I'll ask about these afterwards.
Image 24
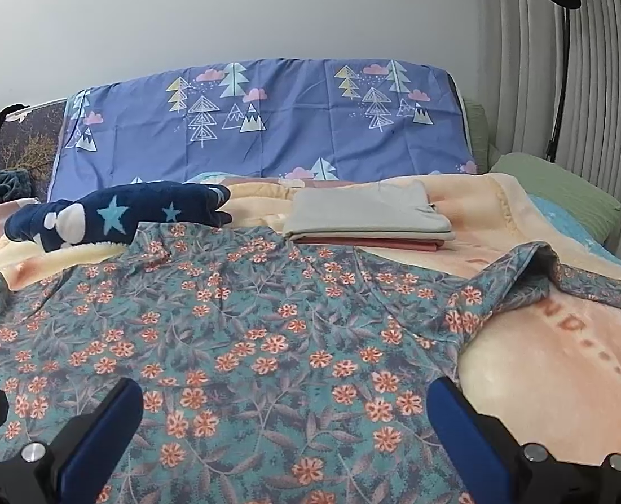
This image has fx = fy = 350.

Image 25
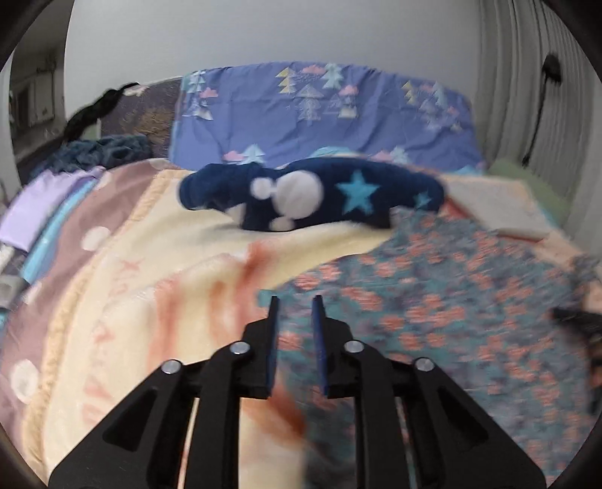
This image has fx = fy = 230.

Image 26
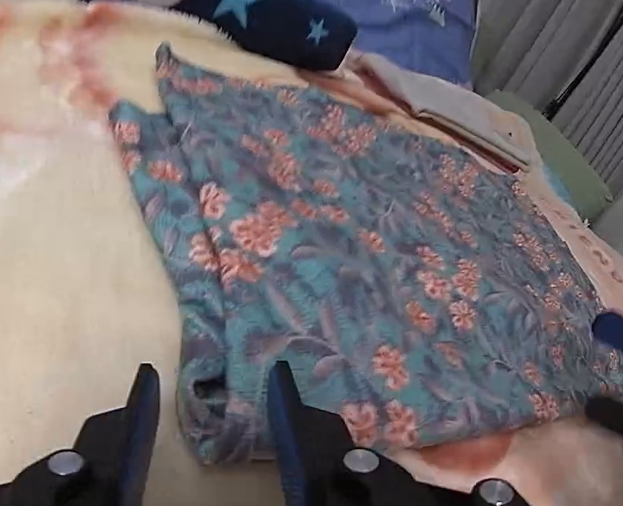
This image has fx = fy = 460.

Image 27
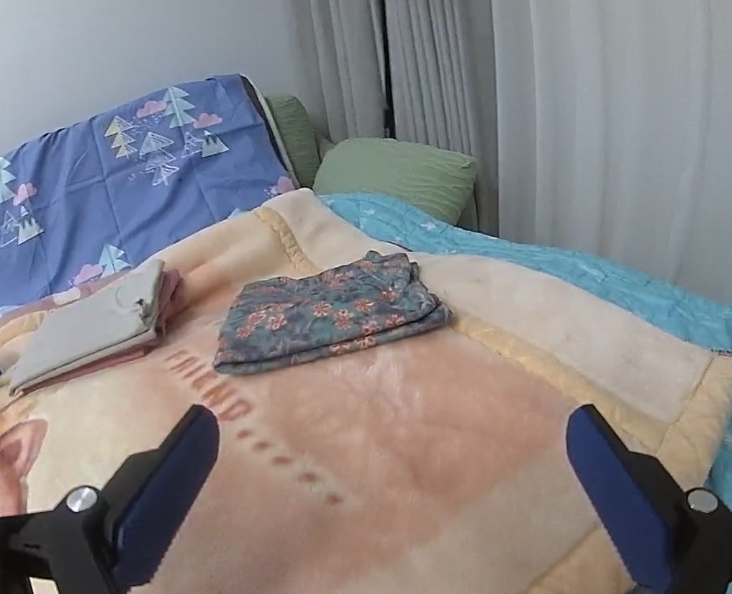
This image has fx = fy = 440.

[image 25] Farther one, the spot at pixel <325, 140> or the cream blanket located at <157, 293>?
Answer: spot at pixel <325, 140>
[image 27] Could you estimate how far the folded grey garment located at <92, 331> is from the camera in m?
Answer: 0.492
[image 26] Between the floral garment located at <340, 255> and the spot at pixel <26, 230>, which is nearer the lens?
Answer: spot at pixel <26, 230>
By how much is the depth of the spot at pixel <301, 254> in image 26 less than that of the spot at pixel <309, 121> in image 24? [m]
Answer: 0.909
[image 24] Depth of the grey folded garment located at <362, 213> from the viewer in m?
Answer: 0.482
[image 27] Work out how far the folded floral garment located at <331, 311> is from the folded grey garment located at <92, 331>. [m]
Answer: 0.323
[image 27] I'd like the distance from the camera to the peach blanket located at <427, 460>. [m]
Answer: 0.286
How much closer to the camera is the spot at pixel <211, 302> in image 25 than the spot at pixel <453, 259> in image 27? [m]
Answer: 0.320
